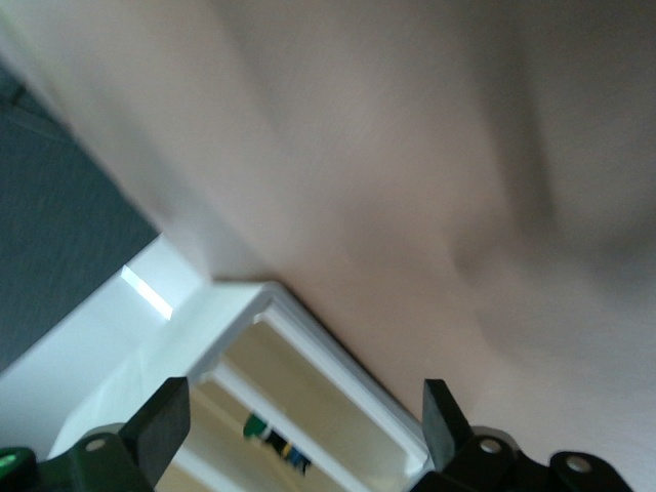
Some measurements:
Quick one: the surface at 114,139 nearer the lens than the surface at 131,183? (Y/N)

Y

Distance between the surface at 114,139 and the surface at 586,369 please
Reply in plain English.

About 432 millimetres apart.

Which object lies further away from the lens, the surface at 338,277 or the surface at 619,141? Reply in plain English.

The surface at 338,277 is further away.

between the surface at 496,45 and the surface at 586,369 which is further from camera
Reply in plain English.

The surface at 586,369, it's more distant.

